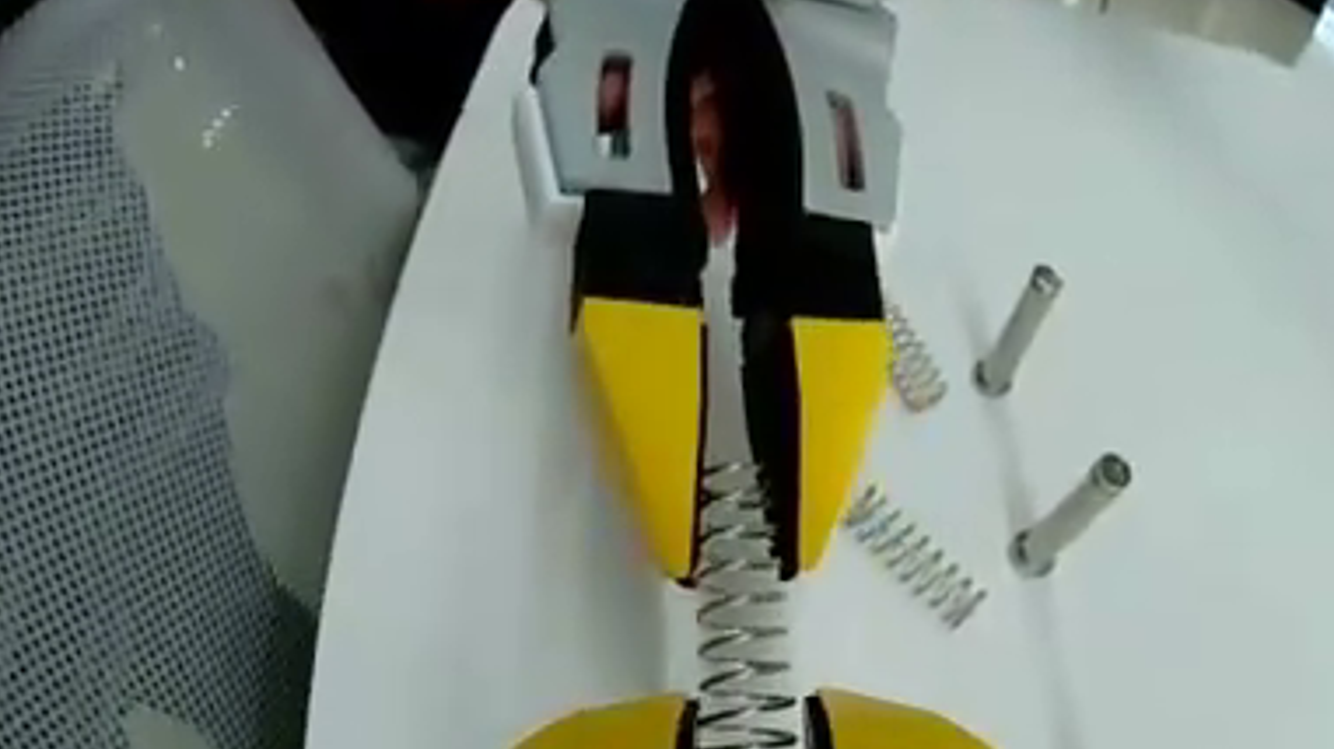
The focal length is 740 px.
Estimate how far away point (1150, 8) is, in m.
2.614
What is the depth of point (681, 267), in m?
0.132
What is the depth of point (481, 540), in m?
0.216
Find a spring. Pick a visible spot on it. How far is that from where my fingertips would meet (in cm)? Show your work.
Where the fingertips would meet: pixel (748, 714), depth ≈ 12.5 cm
Spring: pixel (747, 719), depth ≈ 11.9 cm
Ahead = object depth − fingertip depth = 11.9 − 12.5 = -0.6 cm
Right of the fingertips ≈ 0.0 cm
Down from the fingertips ≈ -0.2 cm
Straight-line distance = √(ahead² + right² + down²) = √((-0.6)² + 0.0² + (-0.2)²) = 0.6 cm
